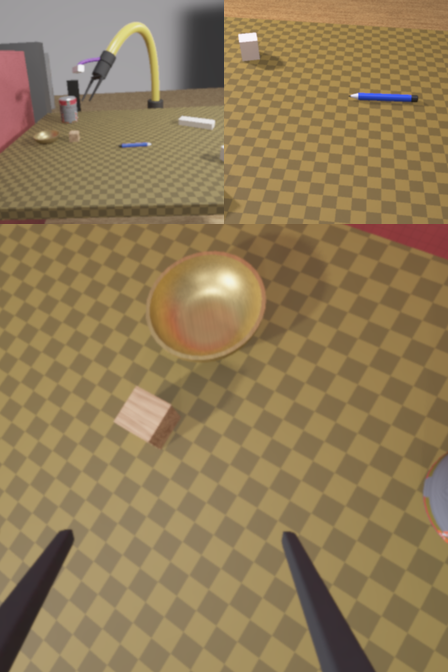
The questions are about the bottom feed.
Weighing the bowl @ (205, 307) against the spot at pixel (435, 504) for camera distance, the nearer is the spot at pixel (435, 504).
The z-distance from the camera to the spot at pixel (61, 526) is 8.9 inches.
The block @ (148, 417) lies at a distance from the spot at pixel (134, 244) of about 7.1 inches.
